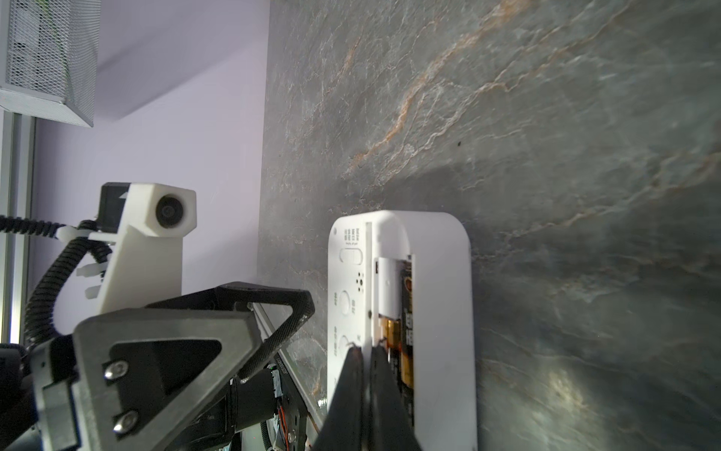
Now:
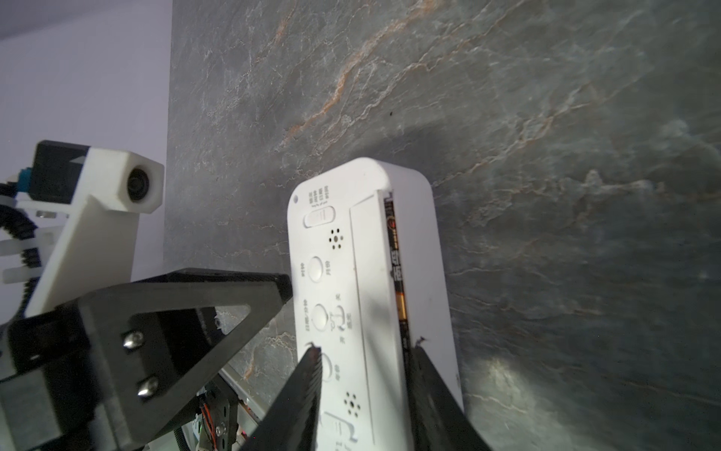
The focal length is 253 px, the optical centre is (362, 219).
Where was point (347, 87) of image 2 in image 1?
[410, 114]
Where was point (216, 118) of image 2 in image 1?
[295, 144]
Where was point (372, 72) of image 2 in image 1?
[437, 96]
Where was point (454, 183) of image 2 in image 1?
[543, 236]
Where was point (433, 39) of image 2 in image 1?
[515, 51]
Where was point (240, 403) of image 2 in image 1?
[309, 416]
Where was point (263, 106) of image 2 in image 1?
[332, 134]
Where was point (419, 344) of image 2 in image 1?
moved
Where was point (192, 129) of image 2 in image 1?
[278, 154]
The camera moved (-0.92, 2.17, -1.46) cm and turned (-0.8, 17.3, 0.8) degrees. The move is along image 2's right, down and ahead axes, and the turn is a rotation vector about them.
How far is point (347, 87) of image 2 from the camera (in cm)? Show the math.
In image 1: (410, 114)
Lens distortion: small, but non-square pixels can throw off triangulation
Estimated depth ≈ 18.6 cm
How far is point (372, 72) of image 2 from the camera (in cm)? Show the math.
In image 1: (437, 96)
Lens distortion: small, but non-square pixels can throw off triangulation
Estimated depth ≈ 17.1 cm
